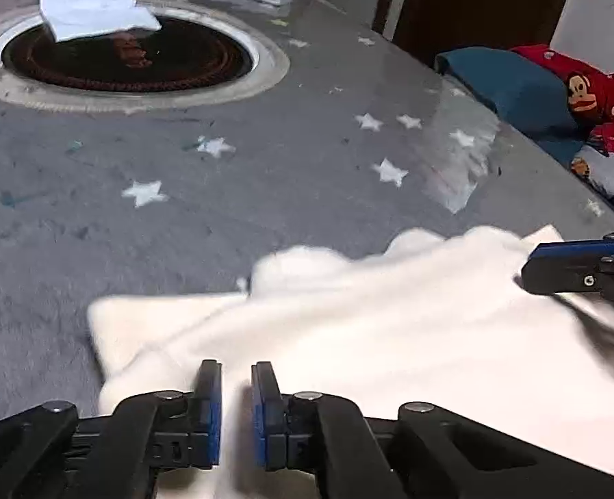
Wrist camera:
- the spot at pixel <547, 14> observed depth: 176.6 centimeters.
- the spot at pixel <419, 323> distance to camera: 21.4 centimeters.
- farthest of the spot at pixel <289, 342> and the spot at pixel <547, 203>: The spot at pixel <547, 203>.
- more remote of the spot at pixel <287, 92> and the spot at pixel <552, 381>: The spot at pixel <287, 92>.
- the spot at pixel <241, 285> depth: 23.1 centimeters.
